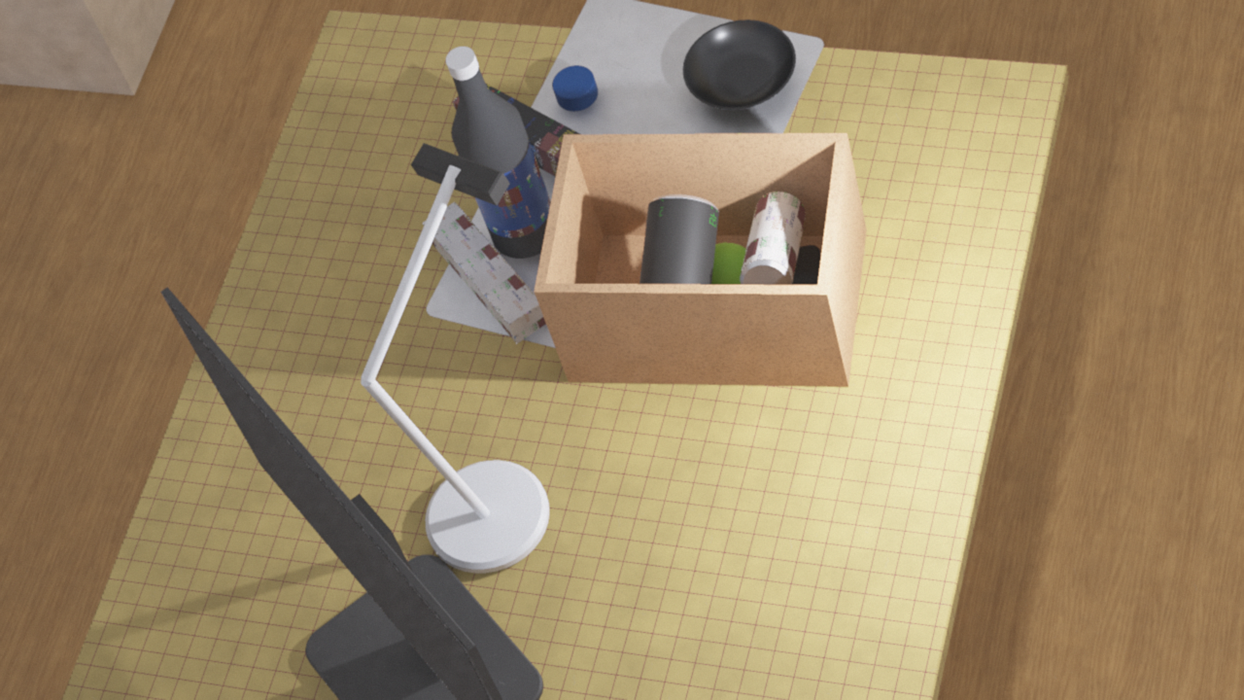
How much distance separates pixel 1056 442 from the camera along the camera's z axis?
384.6 centimetres

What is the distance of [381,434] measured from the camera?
2972 millimetres

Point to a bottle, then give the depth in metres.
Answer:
(501, 150), 2.912 metres

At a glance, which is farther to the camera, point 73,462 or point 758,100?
point 73,462

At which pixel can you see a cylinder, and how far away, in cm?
[574, 87], 315.3 cm

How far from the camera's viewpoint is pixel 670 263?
285.2 cm

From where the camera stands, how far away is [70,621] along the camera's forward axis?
13.108 feet

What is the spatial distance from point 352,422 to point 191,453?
0.18 m

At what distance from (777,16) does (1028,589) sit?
43.23 inches

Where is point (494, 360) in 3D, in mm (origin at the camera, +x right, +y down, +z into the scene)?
(-137, 11, 2997)

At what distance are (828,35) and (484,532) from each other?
1.68m

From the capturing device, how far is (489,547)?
2.85 meters

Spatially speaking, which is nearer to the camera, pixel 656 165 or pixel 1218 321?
pixel 656 165

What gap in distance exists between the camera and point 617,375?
2.94 meters

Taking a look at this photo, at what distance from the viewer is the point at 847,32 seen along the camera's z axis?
4.32m

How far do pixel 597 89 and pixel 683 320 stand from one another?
1.444 ft

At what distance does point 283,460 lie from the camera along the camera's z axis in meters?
2.62

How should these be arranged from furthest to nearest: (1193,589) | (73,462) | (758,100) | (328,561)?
(73,462) → (1193,589) → (758,100) → (328,561)

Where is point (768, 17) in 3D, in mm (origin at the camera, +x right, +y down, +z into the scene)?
(229, -521, 4370)
